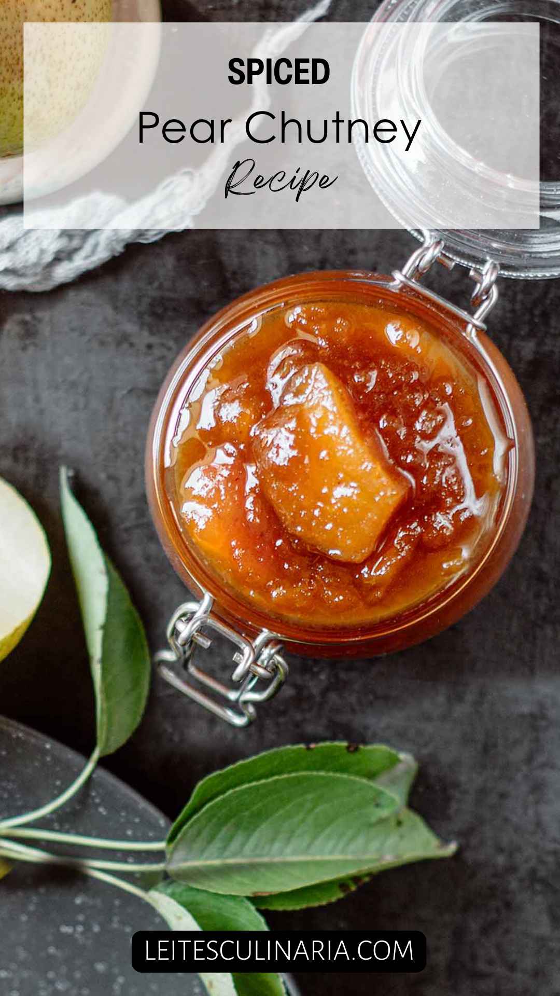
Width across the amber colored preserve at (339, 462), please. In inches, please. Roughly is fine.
3in
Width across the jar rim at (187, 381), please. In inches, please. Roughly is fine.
3in
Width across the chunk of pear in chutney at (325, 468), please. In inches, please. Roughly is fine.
1in
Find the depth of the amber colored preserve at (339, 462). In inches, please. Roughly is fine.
12in
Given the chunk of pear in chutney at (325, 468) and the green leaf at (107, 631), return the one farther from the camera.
the green leaf
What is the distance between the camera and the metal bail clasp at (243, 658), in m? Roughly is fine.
0.32m
